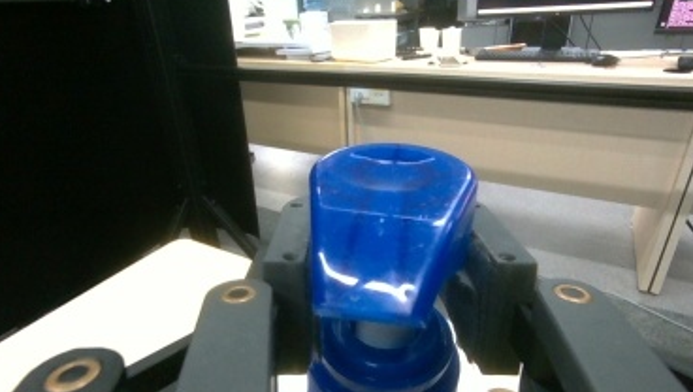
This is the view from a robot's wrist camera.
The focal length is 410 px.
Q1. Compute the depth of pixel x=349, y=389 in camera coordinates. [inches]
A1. around 3 inches

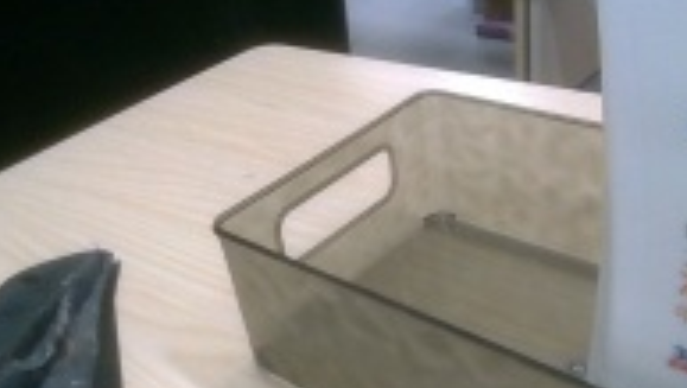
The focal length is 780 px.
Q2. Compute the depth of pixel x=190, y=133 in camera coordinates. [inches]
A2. around 24 inches

